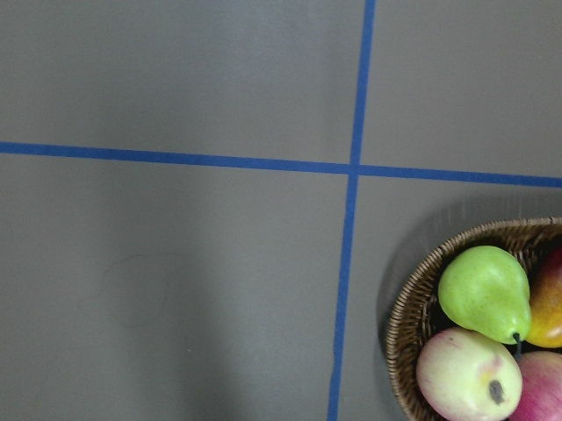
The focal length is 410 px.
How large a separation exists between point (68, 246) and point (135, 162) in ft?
0.329

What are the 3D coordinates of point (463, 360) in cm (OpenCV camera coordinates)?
(15.2, 12.7, 33.7)

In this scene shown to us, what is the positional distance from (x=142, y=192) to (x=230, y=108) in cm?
11.4

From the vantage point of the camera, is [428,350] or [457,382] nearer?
[457,382]

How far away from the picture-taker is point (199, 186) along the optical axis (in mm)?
382

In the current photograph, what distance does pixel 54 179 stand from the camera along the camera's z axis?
372 millimetres

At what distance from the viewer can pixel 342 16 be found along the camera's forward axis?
381 millimetres

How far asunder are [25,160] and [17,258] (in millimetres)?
91

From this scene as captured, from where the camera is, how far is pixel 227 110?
1.244 ft

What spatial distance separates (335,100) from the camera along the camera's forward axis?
0.386 m

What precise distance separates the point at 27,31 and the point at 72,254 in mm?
206

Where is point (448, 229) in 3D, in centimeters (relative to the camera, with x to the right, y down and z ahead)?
(16.6, 2.0, 40.2)

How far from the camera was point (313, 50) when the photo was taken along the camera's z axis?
38.1 cm

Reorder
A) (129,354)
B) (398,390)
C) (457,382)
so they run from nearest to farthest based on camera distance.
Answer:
(457,382), (398,390), (129,354)

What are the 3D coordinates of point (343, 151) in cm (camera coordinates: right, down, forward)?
(6.0, -5.6, 39.0)

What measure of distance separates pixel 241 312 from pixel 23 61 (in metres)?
0.305

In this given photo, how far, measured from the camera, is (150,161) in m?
0.377

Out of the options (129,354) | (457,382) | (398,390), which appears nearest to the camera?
(457,382)

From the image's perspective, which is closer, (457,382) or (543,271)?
(457,382)

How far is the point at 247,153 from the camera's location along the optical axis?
1.257 ft

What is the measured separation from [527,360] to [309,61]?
34.2 centimetres

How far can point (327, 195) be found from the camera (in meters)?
0.391
